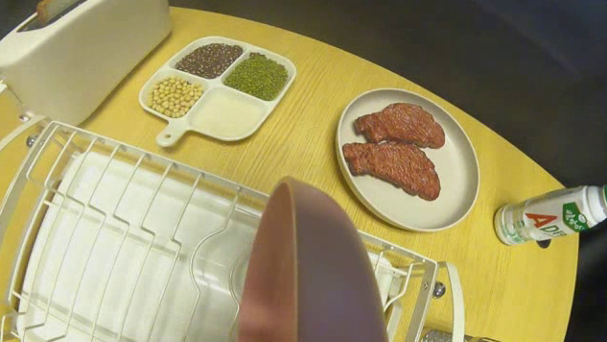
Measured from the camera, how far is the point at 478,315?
0.308 metres

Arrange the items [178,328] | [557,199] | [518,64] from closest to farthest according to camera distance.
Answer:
[178,328] → [557,199] → [518,64]

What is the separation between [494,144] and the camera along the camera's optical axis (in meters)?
0.446

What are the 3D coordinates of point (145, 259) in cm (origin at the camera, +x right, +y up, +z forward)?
(-15.4, -8.6, 26.3)

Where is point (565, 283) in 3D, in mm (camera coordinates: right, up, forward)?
(445, -185, 363)

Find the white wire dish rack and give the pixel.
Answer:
(118, 275)

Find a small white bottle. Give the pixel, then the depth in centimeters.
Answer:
(560, 213), 27.1 centimeters

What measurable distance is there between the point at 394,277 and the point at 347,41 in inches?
15.39

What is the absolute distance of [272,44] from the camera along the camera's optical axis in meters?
0.426

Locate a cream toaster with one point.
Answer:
(82, 38)

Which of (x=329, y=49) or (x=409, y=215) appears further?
(x=329, y=49)

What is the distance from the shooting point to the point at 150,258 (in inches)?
10.44

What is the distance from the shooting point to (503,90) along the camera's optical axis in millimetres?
416

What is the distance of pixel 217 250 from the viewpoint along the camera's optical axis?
0.282 meters

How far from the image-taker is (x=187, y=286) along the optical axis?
262 mm

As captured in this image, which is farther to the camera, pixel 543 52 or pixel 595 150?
pixel 595 150

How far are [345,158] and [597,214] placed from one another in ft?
0.977

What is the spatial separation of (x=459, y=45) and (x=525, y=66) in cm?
10.5

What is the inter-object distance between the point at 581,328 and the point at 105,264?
0.983 metres

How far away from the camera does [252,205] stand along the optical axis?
30.6 cm
